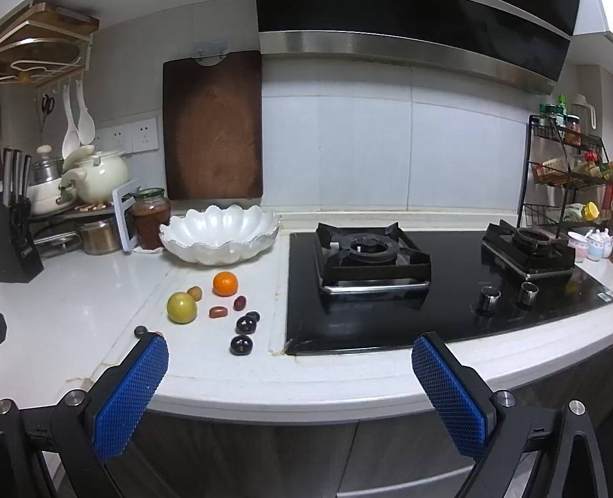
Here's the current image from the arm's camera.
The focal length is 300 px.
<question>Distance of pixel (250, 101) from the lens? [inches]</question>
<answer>Measured from the camera, pixel (250, 101) is 26.7 inches away.</answer>
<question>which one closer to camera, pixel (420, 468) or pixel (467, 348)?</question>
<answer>Of the two, pixel (420, 468) and pixel (467, 348), the one nearest the camera is pixel (467, 348).</answer>
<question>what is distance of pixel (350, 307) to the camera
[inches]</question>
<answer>Along the camera's viewing axis, pixel (350, 307) is 18.6 inches out.</answer>
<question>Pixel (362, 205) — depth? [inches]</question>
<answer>The range from the camera to pixel (362, 205) is 32.7 inches.</answer>
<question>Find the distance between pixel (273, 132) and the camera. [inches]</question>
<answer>From where the picture was taken, pixel (273, 132) is about 29.1 inches away.</answer>
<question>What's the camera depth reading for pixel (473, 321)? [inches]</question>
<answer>The photo places pixel (473, 321) at a depth of 16.5 inches.</answer>
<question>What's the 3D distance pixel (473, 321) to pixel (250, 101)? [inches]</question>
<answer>Between pixel (473, 321) and pixel (250, 101), the distance is 27.0 inches.</answer>
